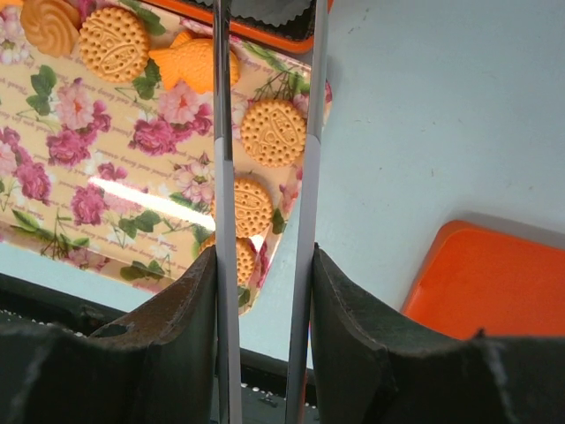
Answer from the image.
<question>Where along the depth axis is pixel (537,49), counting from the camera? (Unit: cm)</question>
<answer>26.0 centimeters</answer>
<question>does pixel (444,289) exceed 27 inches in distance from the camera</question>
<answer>nope</answer>
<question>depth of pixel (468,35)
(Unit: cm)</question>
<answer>25.8 centimeters</answer>
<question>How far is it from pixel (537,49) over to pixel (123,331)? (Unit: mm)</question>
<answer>306 millimeters</answer>
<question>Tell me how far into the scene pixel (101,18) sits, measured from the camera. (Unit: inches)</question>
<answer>9.8 inches</answer>
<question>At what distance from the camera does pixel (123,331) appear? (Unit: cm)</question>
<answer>7.1 centimeters</answer>
